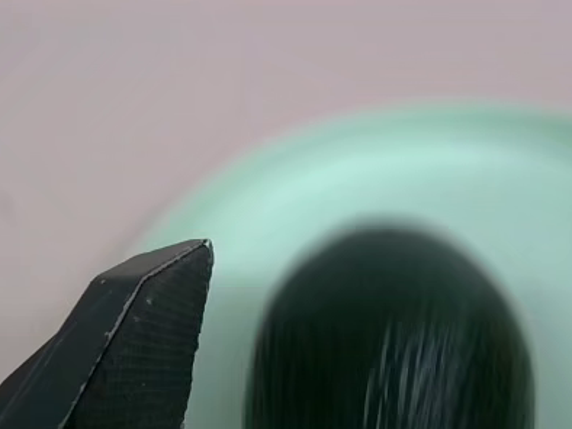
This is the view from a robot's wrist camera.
Input: Ranking pixel (151,405) and pixel (542,186) by distance from the camera, which comes out farther?
Output: Pixel (542,186) is further away.
Input: Which object has the greater depth, pixel (548,163) or pixel (334,406)?
Output: Pixel (548,163), I'd say.
Input: What depth would a depth sensor at the camera report for pixel (185,355)?
Output: It's about 3.6 inches away.
